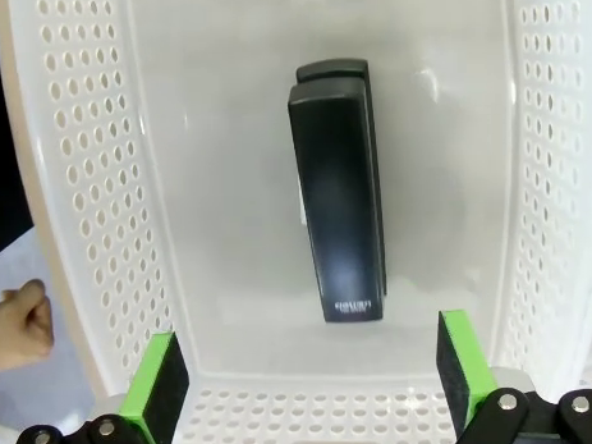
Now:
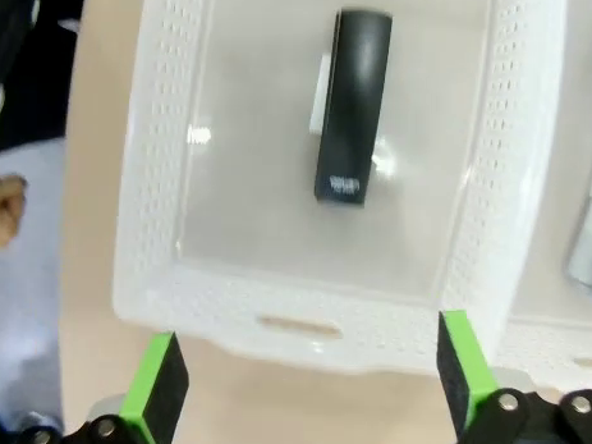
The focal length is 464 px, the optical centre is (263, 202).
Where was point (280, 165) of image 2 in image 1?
[280, 271]
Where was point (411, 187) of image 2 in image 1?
[443, 264]
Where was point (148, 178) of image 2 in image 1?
[128, 343]
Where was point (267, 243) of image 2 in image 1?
[289, 350]
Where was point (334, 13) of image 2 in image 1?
[296, 71]
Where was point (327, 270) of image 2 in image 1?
[362, 365]
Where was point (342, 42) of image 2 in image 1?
[304, 147]
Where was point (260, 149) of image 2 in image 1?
[251, 257]
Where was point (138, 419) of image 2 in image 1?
on the gripper
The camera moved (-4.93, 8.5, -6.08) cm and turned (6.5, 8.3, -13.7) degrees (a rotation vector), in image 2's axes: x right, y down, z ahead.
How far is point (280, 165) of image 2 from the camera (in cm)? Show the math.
In image 1: (280, 271)
Lens distortion: small
Without the rotation = (280, 271) rotated by (-6.5, -8.3, 13.7) degrees = (189, 320)
Disparity in y = 320 − 165 = 155 px
Pixels from centre = 320 − 202 = 118 px
Depth = (focal length × move down − pixels from centre × move ahead) ÷ disparity = (464 × 8.5 − 118 × (-6.08)) ÷ 155 = (3944 − (-717.44)) ÷ 155 = 4661.44 ÷ 155 = 30.1 cm
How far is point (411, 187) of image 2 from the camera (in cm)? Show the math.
In image 1: (443, 264)
Lens distortion: too large to triangulate
Depth by eye ≈ 29.2 cm
